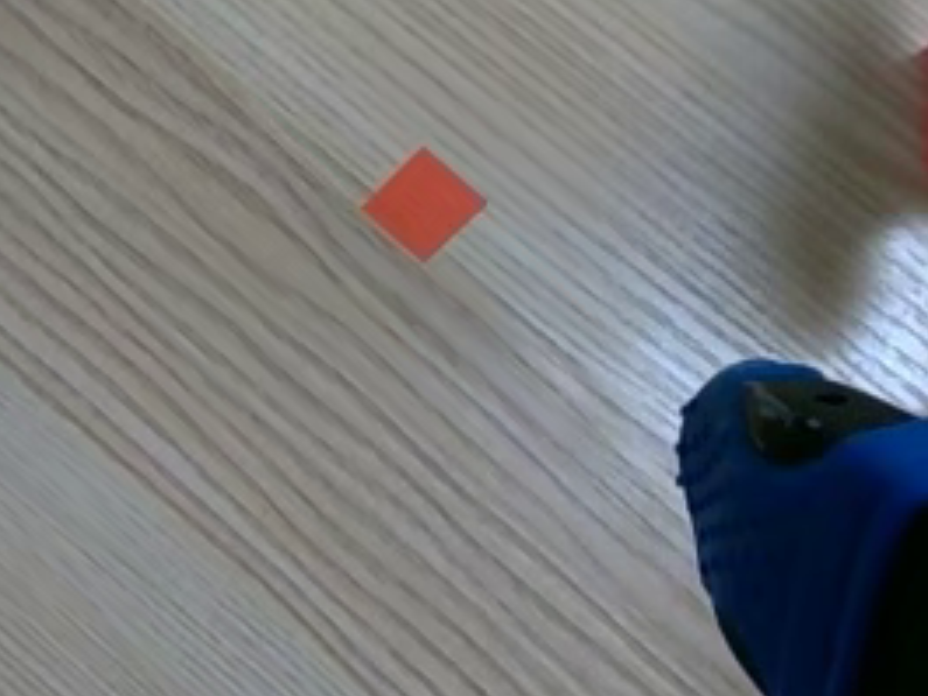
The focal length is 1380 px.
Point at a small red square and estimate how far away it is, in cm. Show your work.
Pixel: (425, 204)
Edges: (391, 236), (453, 175)
Size in the image = sqrt((453 - 391)^2 + (236 - 175)^2) = 87 px
Actual size ≈ 2.0 cm
Distance = focal length * actual size / size in the image = 1380 * 2.0 / 87 = 31.7 cm
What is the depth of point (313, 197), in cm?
30.9
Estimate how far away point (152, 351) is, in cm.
29.9
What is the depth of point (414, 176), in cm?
31.2
